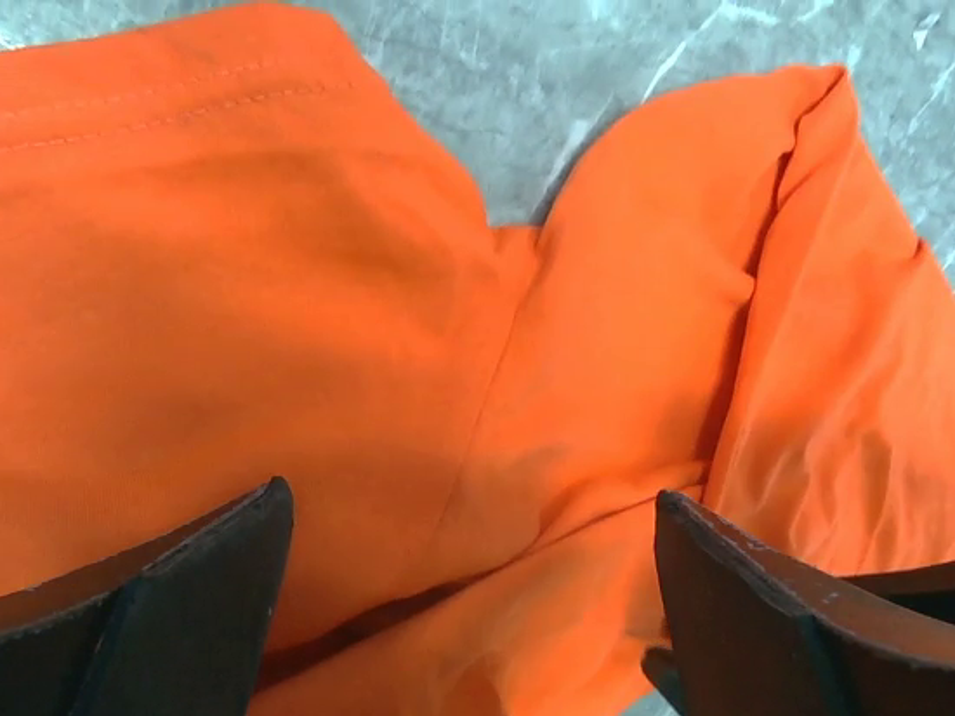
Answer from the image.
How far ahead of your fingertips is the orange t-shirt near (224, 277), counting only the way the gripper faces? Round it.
About 4 centimeters.
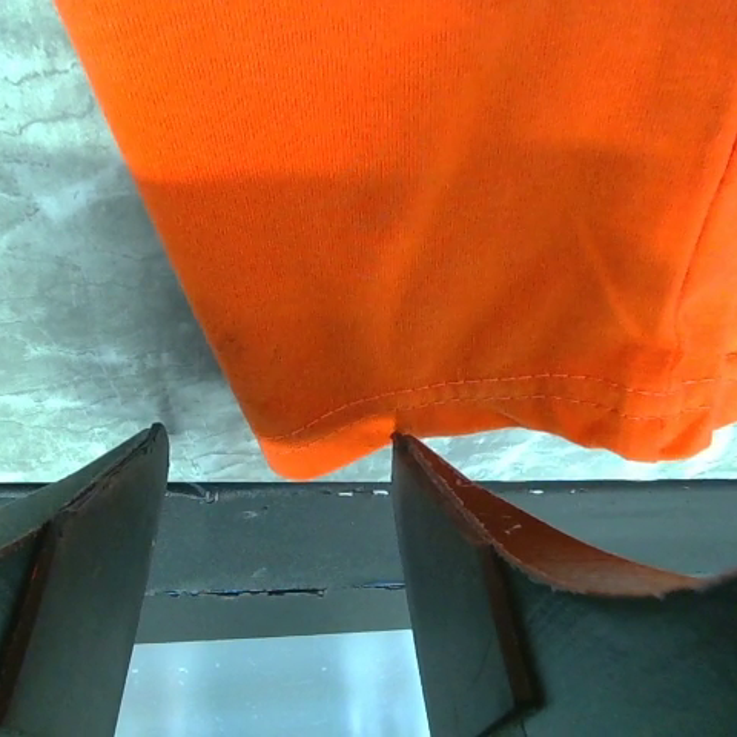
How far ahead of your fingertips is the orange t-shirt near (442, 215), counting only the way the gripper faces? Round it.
About 1 centimeter.
